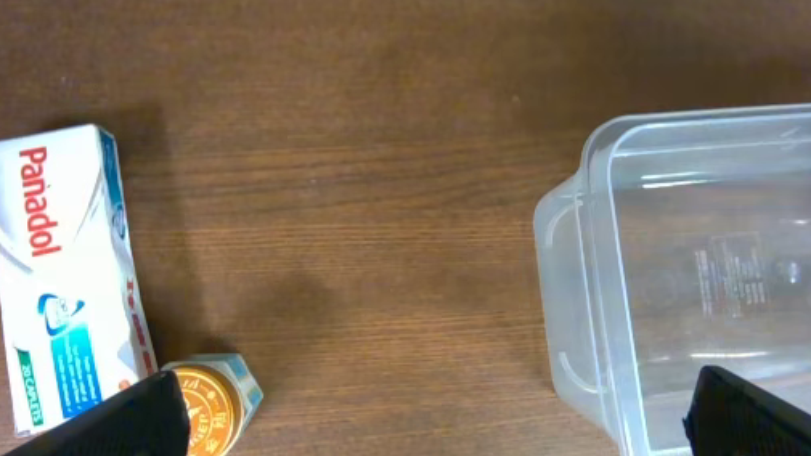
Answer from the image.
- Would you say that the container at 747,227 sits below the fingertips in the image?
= no
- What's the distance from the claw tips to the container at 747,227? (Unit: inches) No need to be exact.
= 11
